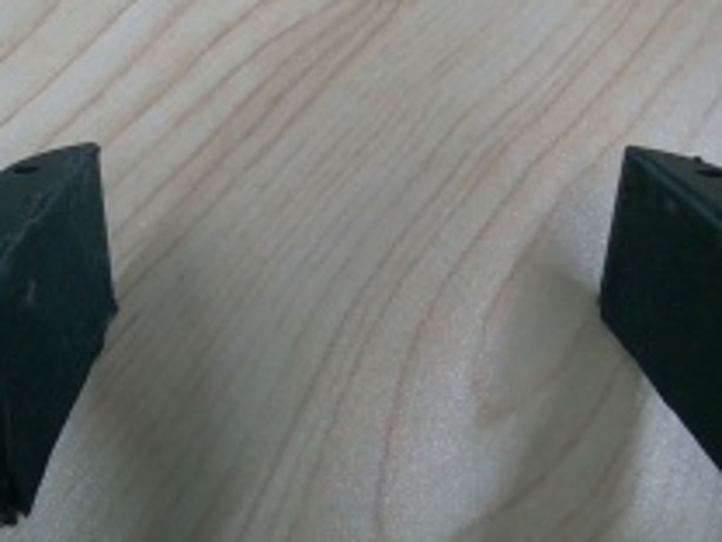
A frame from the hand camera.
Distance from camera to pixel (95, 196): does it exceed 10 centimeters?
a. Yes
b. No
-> b
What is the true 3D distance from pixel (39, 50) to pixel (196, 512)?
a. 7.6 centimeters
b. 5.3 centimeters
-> a
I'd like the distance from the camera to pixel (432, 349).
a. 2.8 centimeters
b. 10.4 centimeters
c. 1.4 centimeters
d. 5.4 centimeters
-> b
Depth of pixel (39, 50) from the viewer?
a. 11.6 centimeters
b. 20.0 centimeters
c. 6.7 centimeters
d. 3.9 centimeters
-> a
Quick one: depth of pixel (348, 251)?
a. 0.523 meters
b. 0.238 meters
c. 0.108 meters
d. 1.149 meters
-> c
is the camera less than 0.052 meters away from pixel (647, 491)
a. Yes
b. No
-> b
